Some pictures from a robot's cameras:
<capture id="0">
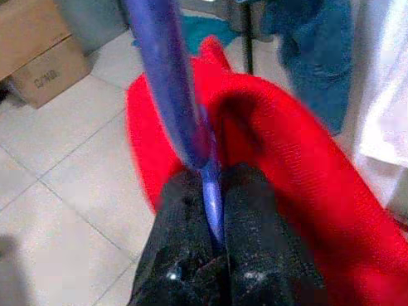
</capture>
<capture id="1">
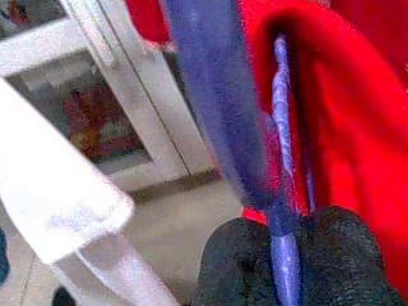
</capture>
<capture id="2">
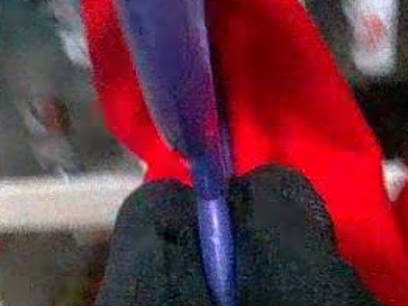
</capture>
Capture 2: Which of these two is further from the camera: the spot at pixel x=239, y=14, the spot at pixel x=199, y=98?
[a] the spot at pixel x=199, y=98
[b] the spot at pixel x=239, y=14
b

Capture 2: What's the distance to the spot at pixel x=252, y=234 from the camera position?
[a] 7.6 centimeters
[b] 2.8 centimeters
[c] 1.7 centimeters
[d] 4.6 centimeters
a

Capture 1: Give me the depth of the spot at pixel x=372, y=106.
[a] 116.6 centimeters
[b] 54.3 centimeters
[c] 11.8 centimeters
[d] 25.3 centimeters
c

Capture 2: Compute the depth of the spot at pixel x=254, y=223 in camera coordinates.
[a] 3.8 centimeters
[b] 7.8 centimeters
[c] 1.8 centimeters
b

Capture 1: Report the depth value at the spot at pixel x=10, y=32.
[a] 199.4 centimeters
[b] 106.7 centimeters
b

